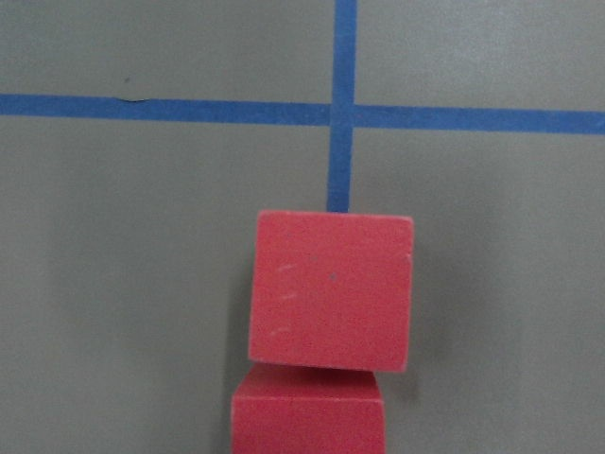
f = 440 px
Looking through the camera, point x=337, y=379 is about 6 in away.
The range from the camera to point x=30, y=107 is 8 in.
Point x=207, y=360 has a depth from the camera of 8 in.
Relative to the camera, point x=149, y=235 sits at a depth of 8 in.
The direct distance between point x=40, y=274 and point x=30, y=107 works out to 3 in.
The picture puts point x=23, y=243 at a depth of 8 in.
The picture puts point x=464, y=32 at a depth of 8 in.
